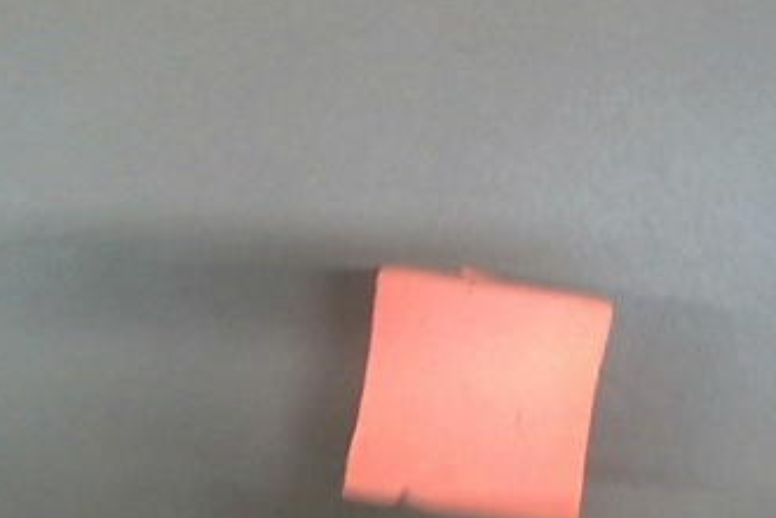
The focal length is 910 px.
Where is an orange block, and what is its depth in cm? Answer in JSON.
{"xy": [479, 390], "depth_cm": 24.9}
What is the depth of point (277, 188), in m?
0.282
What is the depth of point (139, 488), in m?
0.285
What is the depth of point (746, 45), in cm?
28.1
